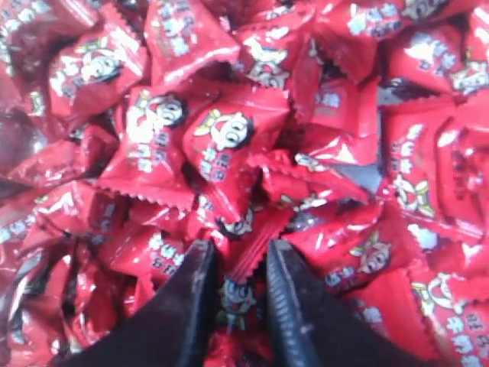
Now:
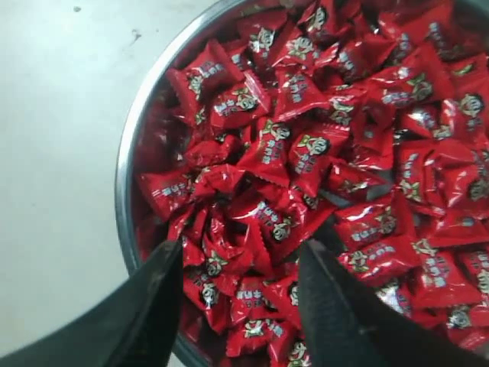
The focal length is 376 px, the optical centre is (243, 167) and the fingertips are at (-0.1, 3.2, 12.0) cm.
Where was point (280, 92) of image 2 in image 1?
[149, 38]
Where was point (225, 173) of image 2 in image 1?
[70, 201]
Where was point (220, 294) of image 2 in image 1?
out of view
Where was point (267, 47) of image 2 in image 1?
out of view
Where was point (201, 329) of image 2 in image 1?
out of view
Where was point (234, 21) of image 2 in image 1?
out of view
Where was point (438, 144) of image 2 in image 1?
[463, 105]
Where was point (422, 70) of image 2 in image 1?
out of view
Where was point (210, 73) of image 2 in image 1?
[22, 20]
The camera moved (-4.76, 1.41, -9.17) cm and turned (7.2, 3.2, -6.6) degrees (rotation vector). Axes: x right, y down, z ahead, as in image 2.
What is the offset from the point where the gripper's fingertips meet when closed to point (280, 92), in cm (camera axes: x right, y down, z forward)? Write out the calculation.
Match in image 1: (149, 38)
Lens distortion: small
With the camera's turn undone = (149, 38) rotated by (-7.2, -3.2, 6.6) degrees = (143, 77)
Parallax in x = 143 - 280 = -137 px
Pixels from centre = 143 - 243 = -100 px
Depth = (focal length * move right - pixels from centre * move ahead) / parallax = (376 * (-4.76) - (-100) * (-9.17)) / (-137) = (-1789.76 - 917) / (-137) = -2706.76 / (-137) = 19.8 cm
Right of the camera = (x - centre x) * depth / focal length = (280 - 243) * 19.8 / 376 = 1.9 cm
Down from the camera = (y - centre y) * depth / focal length = (92 - 167) * 19.8 / 376 = -3.9 cm
Offset = (right, down, depth) - fingertips = (1.9, -3.9, 19.8) - (-0.1, 3.2, 12.0) = (2.0, -7.1, 7.8) cm
Between the fingers? no
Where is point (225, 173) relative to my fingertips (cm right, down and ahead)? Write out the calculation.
Match in image 1: (70, 201)
Lens distortion: small
With the camera's turn undone = (70, 201) rotated by (-7.2, -3.2, 6.6) degrees = (35, 229)
Parallax in x = 35 - 225 = -190 px
Pixels from centre = 35 - 243 = -208 px
Depth = (focal length * move right - pixels from centre * move ahead) / parallax = (376 * (-4.76) - (-208) * (-9.17)) / (-190) = (-1789.76 - 1907.36) / (-190) = -3697.12 / (-190) = 19.5 cm
Right of the camera = (x - centre x) * depth / focal length = (225 - 243) * 19.5 / 376 = -0.9 cm
Down from the camera = (y - centre y) * depth / focal length = (173 - 167) * 19.5 / 376 = 0.3 cm
Offset = (right, down, depth) - fingertips = (-0.9, 0.3, 19.5) - (-0.1, 3.2, 12.0) = (-0.8, -2.9, 7.5) cm
Between the fingers? no
